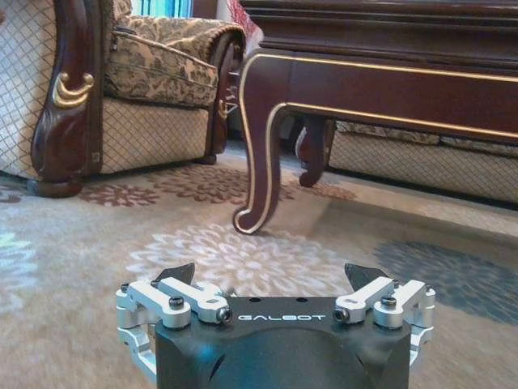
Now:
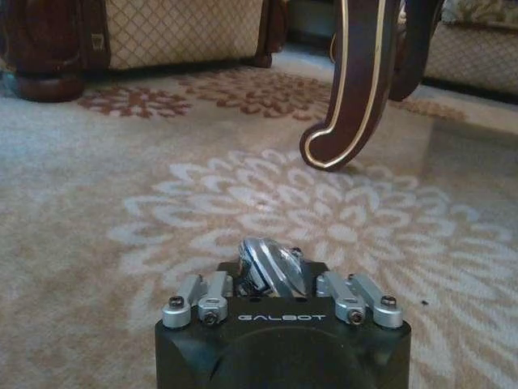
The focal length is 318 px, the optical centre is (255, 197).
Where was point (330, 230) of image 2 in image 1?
[247, 264]
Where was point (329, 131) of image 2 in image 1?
[249, 211]
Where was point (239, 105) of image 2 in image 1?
[193, 195]
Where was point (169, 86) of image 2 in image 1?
[140, 182]
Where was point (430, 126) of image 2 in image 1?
[326, 204]
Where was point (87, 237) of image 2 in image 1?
[115, 270]
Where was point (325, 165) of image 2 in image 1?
[248, 232]
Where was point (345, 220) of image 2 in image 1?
[256, 259]
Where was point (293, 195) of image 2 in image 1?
[227, 248]
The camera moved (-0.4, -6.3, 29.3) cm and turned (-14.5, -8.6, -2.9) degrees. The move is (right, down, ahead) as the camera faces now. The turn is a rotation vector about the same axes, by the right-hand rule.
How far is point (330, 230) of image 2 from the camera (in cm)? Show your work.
In image 1: (247, 264)
Lens distortion: small
Corrected for the turn = (247, 264) rotated by (14.5, 8.6, 2.9) degrees = (294, 183)
Disparity in y = 183 - 230 = -47 px
Pixels from centre = 183 - 197 = -14 px
Depth = (focal length × move down - pixels from centre × move ahead) / disparity = (318 × (-6.3) - (-14) × 29.3) / (-47) = (-2003.4 - (-410.2)) / (-47) = -1593.2 / (-47) = 33.9 cm
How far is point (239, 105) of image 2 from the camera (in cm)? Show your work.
In image 1: (193, 195)
Lens distortion: small
Corrected for the turn = (193, 195) rotated by (14.5, 8.6, 2.9) degrees = (243, 111)
Disparity in y = 111 - 105 = 6 px, too small to triangulate
Depth ≈ 72.0 cm
